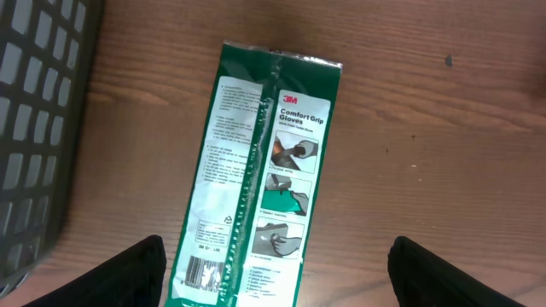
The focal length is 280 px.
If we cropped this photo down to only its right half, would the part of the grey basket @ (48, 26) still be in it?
no
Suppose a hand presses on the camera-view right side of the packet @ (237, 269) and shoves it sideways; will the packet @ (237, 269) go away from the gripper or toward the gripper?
away from the gripper
